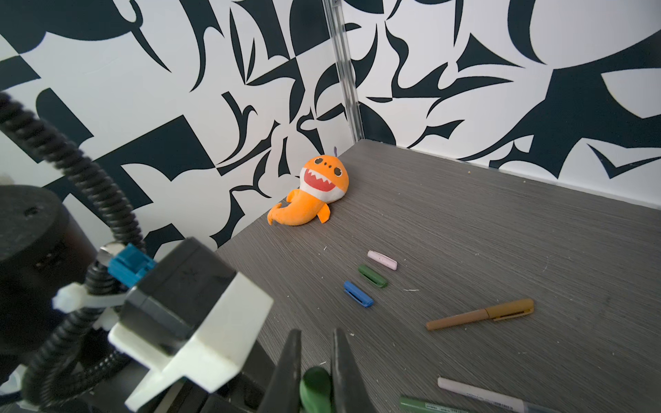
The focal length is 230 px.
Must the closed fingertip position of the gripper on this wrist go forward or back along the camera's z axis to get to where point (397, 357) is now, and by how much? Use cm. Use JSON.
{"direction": "forward", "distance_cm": 22.4}

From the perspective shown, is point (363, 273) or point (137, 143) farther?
point (137, 143)

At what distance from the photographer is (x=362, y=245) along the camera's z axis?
1.554 feet

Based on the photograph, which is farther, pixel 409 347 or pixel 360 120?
pixel 360 120

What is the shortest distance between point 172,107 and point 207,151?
4.53 inches

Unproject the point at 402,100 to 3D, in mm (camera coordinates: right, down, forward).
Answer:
(239, -281, 639)

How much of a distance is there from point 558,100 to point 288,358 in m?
0.580

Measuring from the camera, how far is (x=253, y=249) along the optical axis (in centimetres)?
57.2

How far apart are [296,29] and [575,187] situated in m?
0.697

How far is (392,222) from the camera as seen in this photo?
0.493 metres

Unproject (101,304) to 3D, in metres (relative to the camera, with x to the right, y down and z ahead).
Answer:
(-0.089, 0.037, 0.096)

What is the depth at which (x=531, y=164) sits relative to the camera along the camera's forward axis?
478mm

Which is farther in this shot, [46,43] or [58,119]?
[58,119]

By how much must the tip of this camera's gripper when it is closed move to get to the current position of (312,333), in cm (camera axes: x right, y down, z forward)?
(-0.4, 14.1, 28.5)

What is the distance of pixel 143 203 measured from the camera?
551 mm

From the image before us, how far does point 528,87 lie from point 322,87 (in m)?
0.494

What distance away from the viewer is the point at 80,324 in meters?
0.096

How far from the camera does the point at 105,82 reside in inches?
17.52

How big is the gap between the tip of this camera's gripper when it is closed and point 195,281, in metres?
0.051

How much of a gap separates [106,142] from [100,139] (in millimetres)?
11

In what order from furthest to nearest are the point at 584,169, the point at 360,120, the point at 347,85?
the point at 360,120, the point at 347,85, the point at 584,169

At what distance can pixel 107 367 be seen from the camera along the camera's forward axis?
0.415 ft

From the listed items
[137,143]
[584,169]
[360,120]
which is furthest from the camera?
[360,120]

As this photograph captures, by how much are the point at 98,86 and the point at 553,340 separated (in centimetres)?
81.1

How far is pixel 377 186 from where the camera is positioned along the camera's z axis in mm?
594

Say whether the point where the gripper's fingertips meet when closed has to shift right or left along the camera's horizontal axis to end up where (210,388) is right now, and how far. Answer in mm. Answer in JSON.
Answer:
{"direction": "left", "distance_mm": 39}

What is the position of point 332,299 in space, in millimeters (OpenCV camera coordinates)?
(29, 152, 410)
